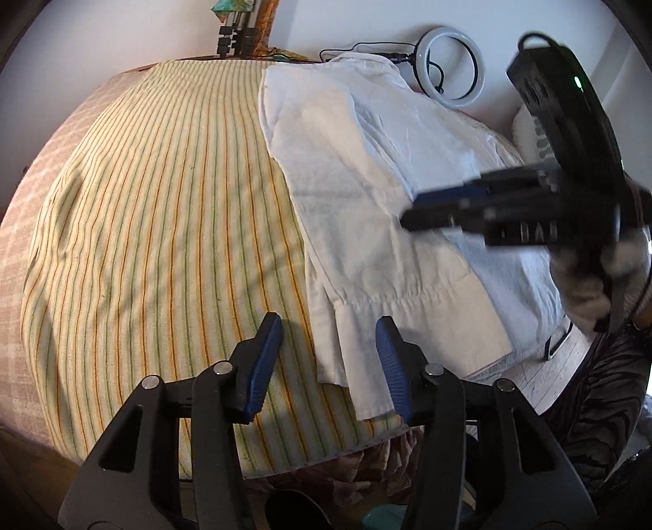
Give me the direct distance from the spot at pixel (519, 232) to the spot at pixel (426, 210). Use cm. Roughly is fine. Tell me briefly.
6 centimetres or so.
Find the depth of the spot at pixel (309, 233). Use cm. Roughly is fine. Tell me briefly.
Maybe 14 centimetres.
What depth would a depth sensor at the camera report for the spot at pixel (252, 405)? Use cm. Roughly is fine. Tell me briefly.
Roughly 6 centimetres.
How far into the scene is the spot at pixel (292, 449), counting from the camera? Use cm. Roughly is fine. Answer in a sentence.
I'd estimate 9 centimetres.
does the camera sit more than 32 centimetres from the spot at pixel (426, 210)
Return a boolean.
false
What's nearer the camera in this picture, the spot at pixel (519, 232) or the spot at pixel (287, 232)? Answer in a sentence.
That would be the spot at pixel (519, 232).
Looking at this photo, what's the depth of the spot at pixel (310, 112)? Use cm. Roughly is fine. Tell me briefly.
Maybe 19 centimetres.
